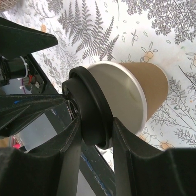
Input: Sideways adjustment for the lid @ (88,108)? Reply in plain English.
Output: Measured sideways from the fingers, the position of the lid @ (88,108) is 0.3 inches to the left.
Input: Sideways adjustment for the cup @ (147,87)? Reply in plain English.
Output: Measured sideways from the fingers, the position of the cup @ (147,87) is 2.0 inches to the right.
